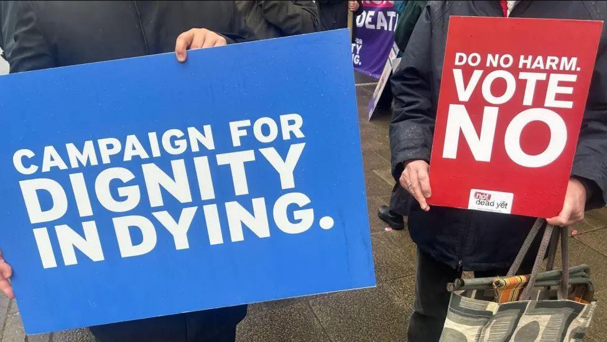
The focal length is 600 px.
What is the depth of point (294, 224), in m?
1.733
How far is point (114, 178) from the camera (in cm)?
166.1
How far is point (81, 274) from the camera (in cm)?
172.6
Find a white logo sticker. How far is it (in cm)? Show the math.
Pixel: (491, 201)
Opposite edges: (469, 199), (511, 203)
Size in pixels = √((511 − 469)² + (203 − 199)²) = 42 px
Actual size ≈ 12.5 cm
Depth = focal length × actual size / size in pixels = 600 × 12.5 / 42 = 178.6 cm
